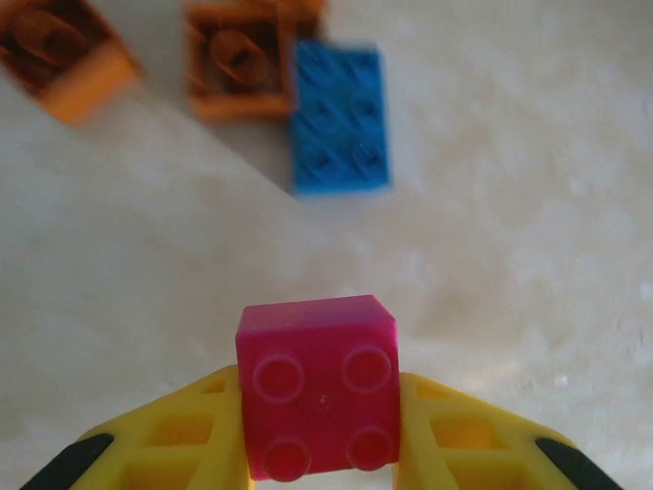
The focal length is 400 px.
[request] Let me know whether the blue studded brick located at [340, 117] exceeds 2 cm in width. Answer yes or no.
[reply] yes
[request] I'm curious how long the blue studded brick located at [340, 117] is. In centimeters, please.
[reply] approximately 4.9 cm
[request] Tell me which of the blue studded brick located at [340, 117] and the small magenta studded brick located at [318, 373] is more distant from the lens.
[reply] the blue studded brick
